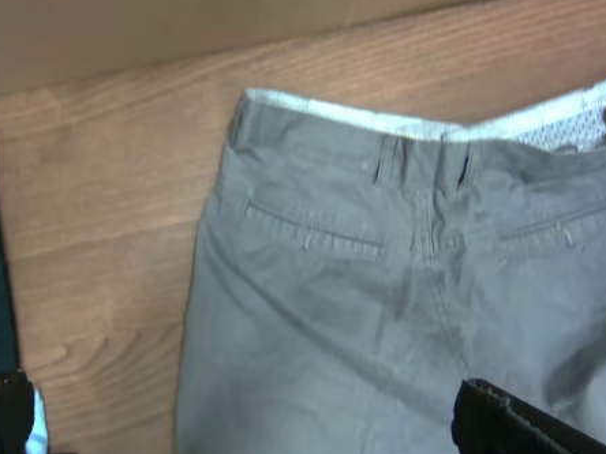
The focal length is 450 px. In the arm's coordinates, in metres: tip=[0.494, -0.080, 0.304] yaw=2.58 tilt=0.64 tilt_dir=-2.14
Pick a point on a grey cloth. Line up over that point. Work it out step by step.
Grey cloth: pixel (430, 255)
Going straight down, the gripper lands at: (244, 340)
Error right in the image ≈ 0.172 m
Error up in the image ≈ 0.078 m
Image right, in the arm's axes = (cos(yaw), sin(yaw)) = (cos(2.58), sin(2.58)) = (-0.846, 0.533)
Image up, in the arm's axes = (-sin(yaw), cos(yaw)) = (-0.533, -0.846)
Move = error right * image right + error up * image up = 0.172 * (-0.846, 0.533) + 0.078 * (-0.533, -0.846) = (-0.187, 0.026) m
Goal = tip + move = (0.494, -0.080) + (-0.187, 0.026) = (0.307, -0.054) m
Distance to move = sqrt((-0.187)^2 + 0.026^2) = 0.189 m
Already lined up (within 0.02 m)? 0.189 >= 0.02, so no
